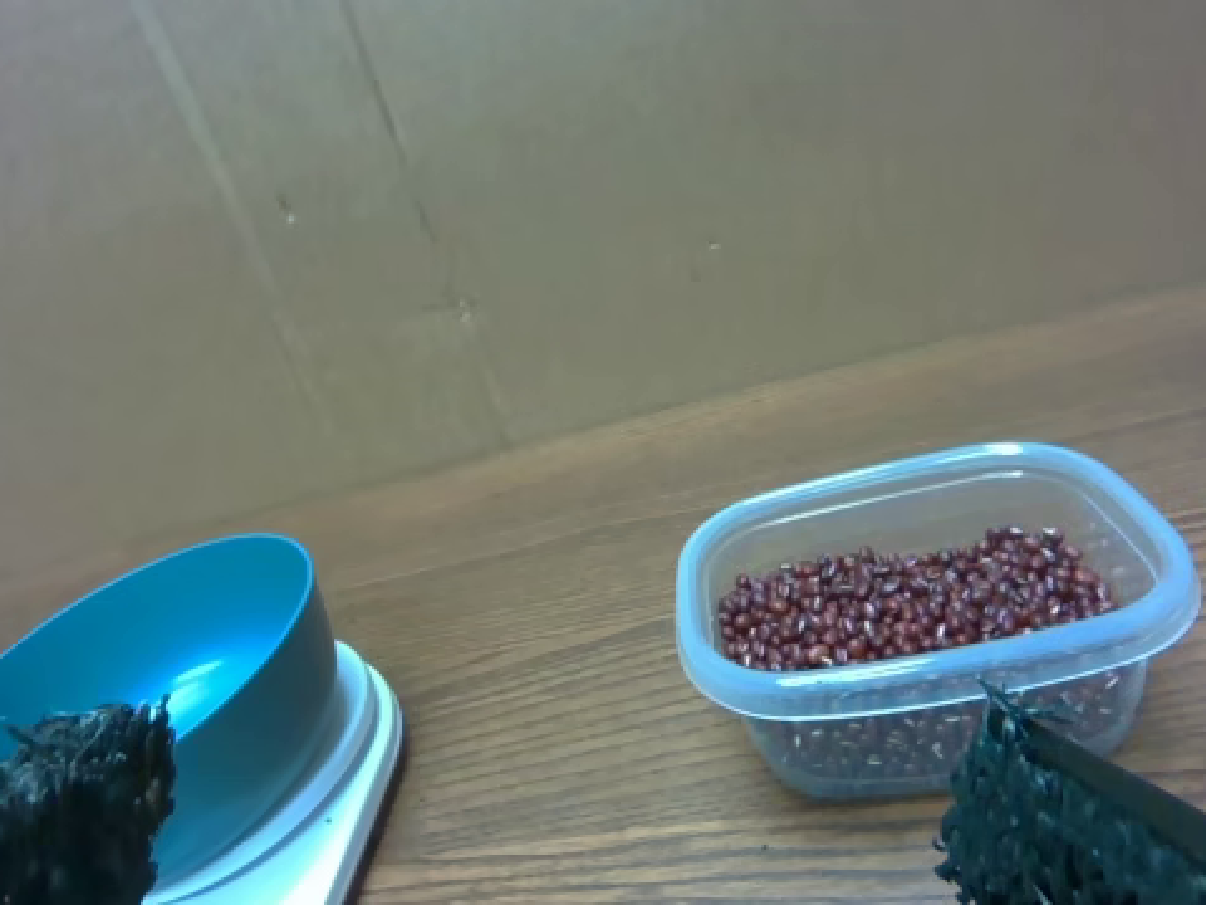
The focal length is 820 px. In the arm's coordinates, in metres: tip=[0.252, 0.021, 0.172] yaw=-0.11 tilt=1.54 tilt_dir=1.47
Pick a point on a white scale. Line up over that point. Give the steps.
White scale: pixel (292, 863)
Where the gripper would land: below the picture
Gap right in the picture ≈ -0.166 m
Gap up in the picture ≈ 0.139 m
Picture right, in the arm's axes = (cos(yaw), sin(yaw)) = (cos(-0.11), sin(-0.11)) = (0.994, -0.110)
Picture up, in the arm's axes = (-sin(yaw), cos(yaw)) = (0.110, 0.994)
Move = gap right × picture right + gap up × picture up = -0.166 × (0.994, -0.110) + 0.139 × (0.110, 0.994) = (-0.150, 0.156) m
Goal = tip + move = (0.252, 0.021) + (-0.150, 0.156) = (0.102, 0.177) m
Distance to move = √((-0.150)² + 0.156²) = 0.216 m
Lined up already (within 0.02 m)? 0.216 ≥ 0.02, so no
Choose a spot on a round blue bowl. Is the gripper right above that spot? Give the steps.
Round blue bowl: pixel (204, 632)
Where the gripper would land: below the picture
Gap right in the picture ≈ -0.234 m
Gap up in the picture ≈ 0.252 m
Picture right, in the arm's axes = (cos(yaw), sin(yaw)) = (cos(-0.11), sin(-0.11)) = (0.994, -0.110)
Picture up, in the arm's axes = (-sin(yaw), cos(yaw)) = (0.110, 0.994)
Move = gap right × picture right + gap up × picture up = -0.234 × (0.994, -0.110) + 0.252 × (0.110, 0.994) = (-0.205, 0.276) m
Goal = tip + move = (0.252, 0.021) + (-0.205, 0.276) = (0.047, 0.297) m
Distance to move = √((-0.205)² + 0.276²) = 0.344 m
Lined up (within 0.02 m)? 0.344 ≥ 0.02, so no
